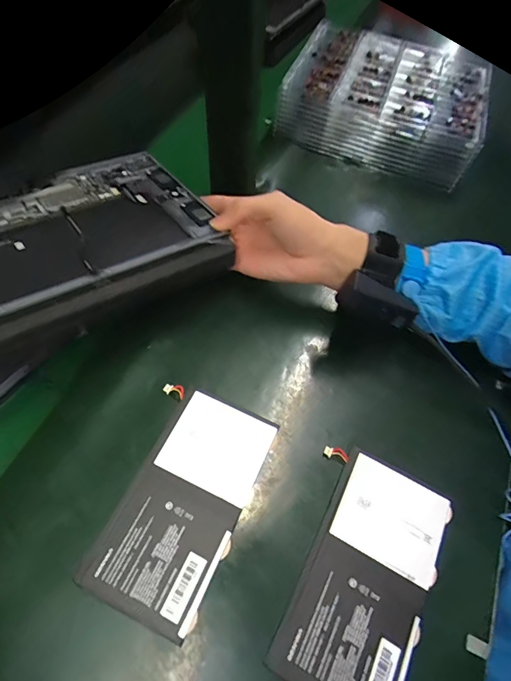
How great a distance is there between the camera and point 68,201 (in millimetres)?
373

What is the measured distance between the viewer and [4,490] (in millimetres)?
314

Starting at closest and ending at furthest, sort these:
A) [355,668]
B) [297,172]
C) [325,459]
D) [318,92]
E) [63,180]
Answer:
[355,668], [325,459], [63,180], [318,92], [297,172]

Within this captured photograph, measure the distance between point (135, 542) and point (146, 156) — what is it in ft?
1.237

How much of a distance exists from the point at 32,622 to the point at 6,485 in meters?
0.100

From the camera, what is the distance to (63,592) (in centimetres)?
28.3

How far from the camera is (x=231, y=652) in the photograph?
276 mm

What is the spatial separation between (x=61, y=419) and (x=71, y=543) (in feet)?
0.331

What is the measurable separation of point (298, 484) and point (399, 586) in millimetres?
104

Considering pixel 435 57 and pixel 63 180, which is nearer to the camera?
pixel 63 180

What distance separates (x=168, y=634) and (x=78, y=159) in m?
0.809

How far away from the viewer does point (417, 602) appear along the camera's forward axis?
0.979 ft

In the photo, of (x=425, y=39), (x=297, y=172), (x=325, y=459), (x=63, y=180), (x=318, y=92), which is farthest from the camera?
(x=425, y=39)

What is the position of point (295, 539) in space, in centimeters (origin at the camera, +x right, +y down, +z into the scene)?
(3.1, 15.7, 31.2)

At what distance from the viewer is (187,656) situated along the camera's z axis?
0.272 meters

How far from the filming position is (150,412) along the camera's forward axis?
355mm

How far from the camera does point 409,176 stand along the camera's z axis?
531mm

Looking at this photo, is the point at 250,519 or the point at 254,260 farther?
the point at 254,260

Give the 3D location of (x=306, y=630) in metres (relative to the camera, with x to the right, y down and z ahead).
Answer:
(0.037, 0.207, 0.283)

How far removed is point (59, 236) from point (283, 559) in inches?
12.72

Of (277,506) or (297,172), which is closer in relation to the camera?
(277,506)

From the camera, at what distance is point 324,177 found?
574 millimetres

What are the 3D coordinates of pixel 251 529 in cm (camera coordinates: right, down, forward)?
(-0.3, 14.8, 31.2)
